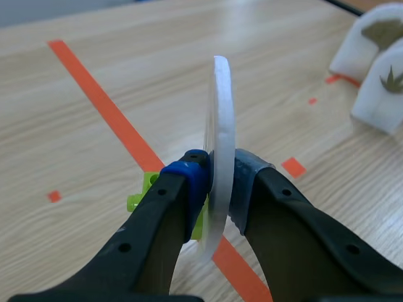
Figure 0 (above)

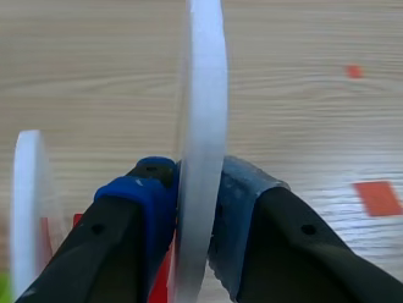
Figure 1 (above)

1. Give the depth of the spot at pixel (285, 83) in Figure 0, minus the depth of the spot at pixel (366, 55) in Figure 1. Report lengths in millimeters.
69
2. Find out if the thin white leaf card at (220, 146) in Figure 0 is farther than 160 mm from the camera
no
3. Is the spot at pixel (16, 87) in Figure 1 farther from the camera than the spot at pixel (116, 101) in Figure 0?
no
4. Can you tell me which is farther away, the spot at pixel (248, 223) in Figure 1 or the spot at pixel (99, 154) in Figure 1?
spot at pixel (99, 154) in Figure 1
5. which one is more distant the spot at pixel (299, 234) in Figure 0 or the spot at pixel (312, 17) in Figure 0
spot at pixel (312, 17) in Figure 0
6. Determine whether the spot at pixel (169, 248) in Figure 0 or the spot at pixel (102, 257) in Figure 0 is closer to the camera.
spot at pixel (102, 257) in Figure 0
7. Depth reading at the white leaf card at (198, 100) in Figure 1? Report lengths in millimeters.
107
